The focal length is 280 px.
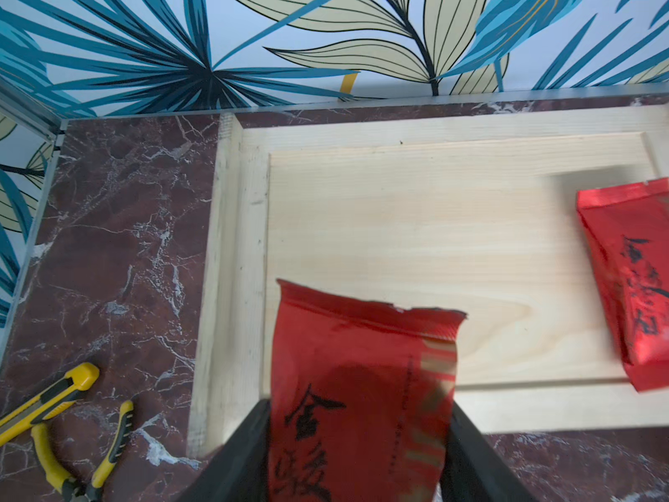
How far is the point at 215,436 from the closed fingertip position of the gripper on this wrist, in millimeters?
92

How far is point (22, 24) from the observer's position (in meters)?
0.376

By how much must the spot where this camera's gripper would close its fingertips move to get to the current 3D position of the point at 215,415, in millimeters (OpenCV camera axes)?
(-67, 28, 53)

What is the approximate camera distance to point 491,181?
179mm

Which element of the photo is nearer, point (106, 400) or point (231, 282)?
point (231, 282)

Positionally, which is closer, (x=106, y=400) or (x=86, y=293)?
(x=106, y=400)

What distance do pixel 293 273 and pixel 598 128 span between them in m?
0.225

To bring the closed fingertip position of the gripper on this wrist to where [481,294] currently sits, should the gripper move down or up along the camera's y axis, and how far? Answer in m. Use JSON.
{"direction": "up", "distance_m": 0.026}

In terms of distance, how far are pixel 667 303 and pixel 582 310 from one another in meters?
0.034

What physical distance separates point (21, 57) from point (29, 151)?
0.510ft

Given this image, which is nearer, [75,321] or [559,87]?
[75,321]

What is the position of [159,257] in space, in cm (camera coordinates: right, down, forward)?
(-24.9, 0.8, 42.0)

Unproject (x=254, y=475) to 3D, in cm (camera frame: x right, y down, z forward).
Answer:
(-2.1, 5.6, 7.7)

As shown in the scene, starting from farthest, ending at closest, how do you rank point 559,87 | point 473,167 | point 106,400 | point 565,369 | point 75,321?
point 559,87 > point 75,321 > point 106,400 > point 473,167 > point 565,369

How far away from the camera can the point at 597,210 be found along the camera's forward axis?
15.1 centimetres

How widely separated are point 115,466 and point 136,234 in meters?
0.276

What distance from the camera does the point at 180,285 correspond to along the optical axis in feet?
1.334

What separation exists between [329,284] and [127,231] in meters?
0.401

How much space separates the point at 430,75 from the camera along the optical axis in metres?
0.435

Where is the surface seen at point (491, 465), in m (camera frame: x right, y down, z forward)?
(0.036, 0.046, 0.062)

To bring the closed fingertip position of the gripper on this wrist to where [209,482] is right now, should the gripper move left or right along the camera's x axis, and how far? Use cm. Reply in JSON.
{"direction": "left", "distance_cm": 3.4}

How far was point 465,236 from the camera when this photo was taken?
0.564 ft

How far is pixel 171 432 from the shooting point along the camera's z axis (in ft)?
1.178

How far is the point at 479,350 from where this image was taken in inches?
6.08

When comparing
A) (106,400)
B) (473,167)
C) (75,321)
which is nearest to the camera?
(473,167)

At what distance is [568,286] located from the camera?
158 millimetres

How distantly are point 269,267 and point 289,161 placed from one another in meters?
0.070
